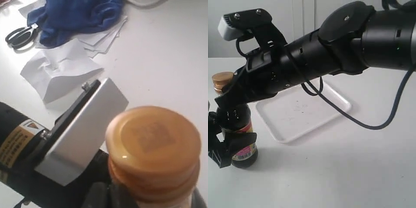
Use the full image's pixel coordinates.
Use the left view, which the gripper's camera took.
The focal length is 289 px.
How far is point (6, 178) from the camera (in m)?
0.226
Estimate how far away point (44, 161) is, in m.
0.164
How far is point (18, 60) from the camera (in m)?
0.599
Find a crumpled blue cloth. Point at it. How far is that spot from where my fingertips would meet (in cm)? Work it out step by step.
Where the fingertips would meet: pixel (103, 205), depth ~ 12.0 cm
Crumpled blue cloth: pixel (79, 14), depth ~ 63.5 cm
Ahead = object depth - fingertip depth = 63.5 - 12.0 = 51.5 cm
Right of the fingertips ~ -5.5 cm
Down from the fingertips ~ -28.1 cm
Distance = sqrt(ahead**2 + right**2 + down**2) = sqrt(51.5**2 + (-5.5)**2 + (-28.1)**2) = 58.9 cm
